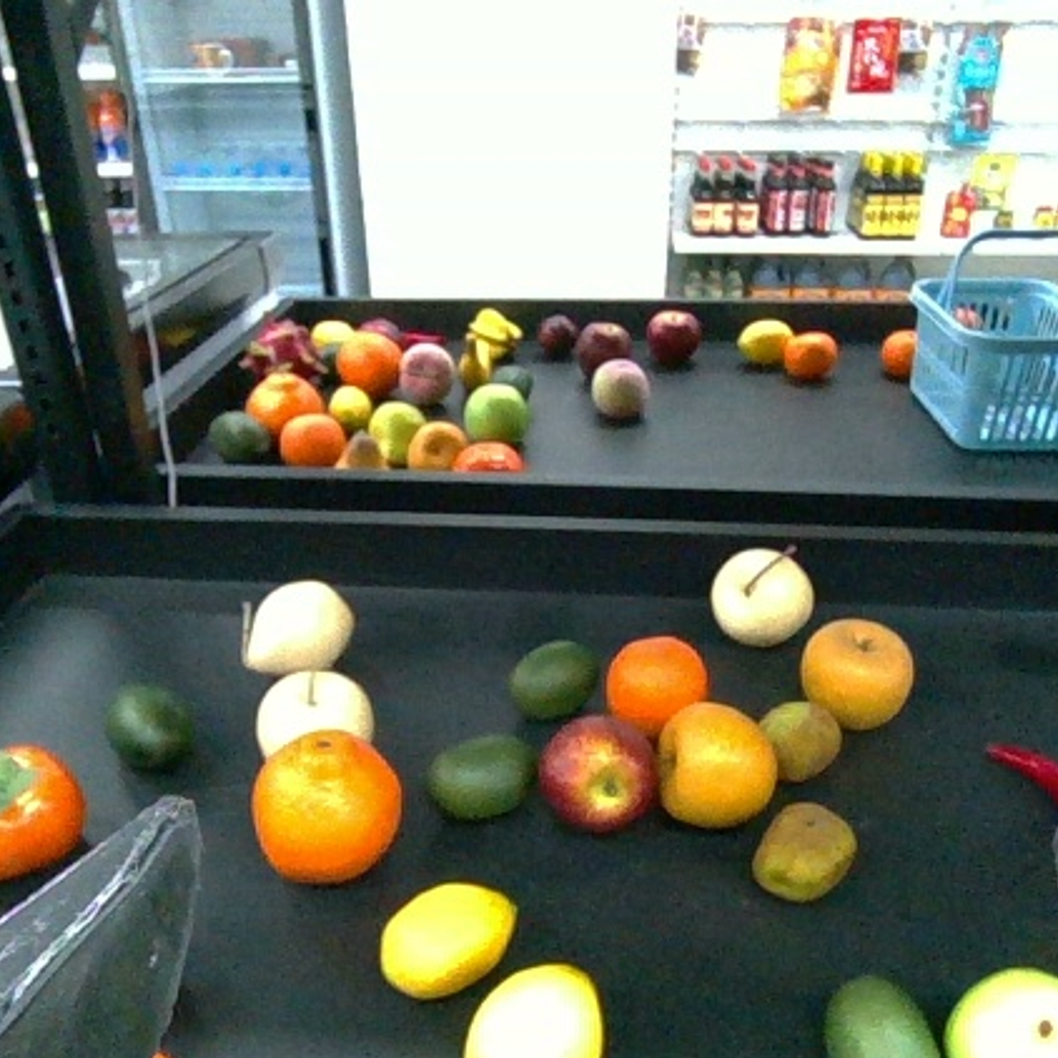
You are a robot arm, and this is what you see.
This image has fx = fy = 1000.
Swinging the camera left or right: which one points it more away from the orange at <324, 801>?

Right.

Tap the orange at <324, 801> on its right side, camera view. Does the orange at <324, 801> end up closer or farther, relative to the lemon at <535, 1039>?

Farther.

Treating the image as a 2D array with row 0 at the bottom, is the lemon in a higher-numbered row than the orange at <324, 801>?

No.

